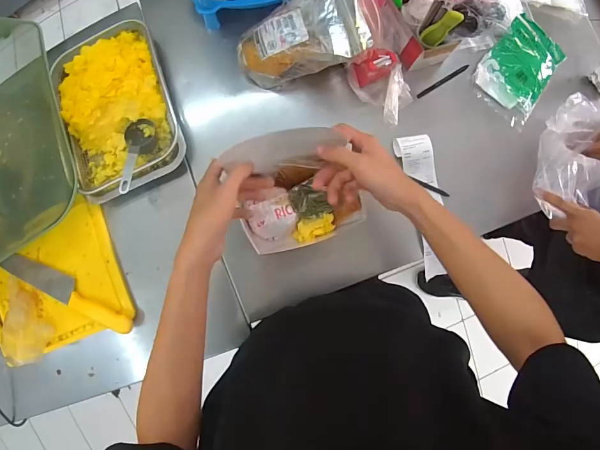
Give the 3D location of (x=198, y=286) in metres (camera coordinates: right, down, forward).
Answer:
(-0.115, 0.069, 0.431)

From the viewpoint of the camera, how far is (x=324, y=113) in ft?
2.191

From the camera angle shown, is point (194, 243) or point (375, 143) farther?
point (375, 143)

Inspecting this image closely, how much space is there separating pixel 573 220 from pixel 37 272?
95.8 cm

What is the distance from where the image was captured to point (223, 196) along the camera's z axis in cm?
44.9

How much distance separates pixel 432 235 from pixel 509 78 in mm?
439

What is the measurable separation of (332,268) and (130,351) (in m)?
0.416

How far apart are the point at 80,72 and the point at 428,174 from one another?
25.78 inches

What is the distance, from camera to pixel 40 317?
24.16 inches

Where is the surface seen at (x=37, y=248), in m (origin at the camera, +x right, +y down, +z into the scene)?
(-0.496, 0.028, 0.619)

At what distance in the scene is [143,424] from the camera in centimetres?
37.9

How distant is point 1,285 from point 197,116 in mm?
522

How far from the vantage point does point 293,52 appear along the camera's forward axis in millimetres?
574

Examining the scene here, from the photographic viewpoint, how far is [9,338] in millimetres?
549

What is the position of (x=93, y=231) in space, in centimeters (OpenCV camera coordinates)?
(-36.6, 0.2, 62.7)

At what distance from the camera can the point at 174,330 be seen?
41.0 cm

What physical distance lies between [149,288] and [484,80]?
721 mm

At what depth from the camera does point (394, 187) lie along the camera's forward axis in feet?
1.510

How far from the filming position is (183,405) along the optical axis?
39.3cm
